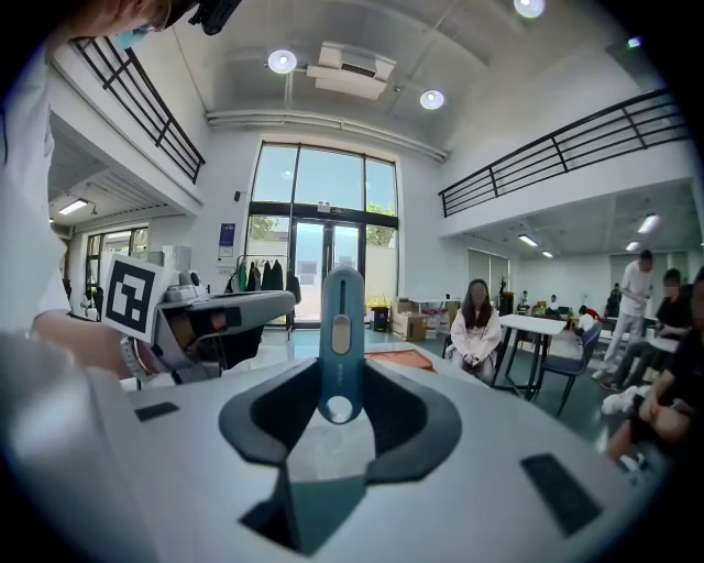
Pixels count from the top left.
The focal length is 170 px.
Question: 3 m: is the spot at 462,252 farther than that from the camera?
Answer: yep

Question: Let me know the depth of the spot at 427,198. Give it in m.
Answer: 3.725

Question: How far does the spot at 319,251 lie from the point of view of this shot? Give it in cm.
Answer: 344.5

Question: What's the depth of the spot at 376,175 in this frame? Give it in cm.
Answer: 374.3

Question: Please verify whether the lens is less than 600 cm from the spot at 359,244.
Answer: yep

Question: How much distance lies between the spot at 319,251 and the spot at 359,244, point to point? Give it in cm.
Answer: 89.3

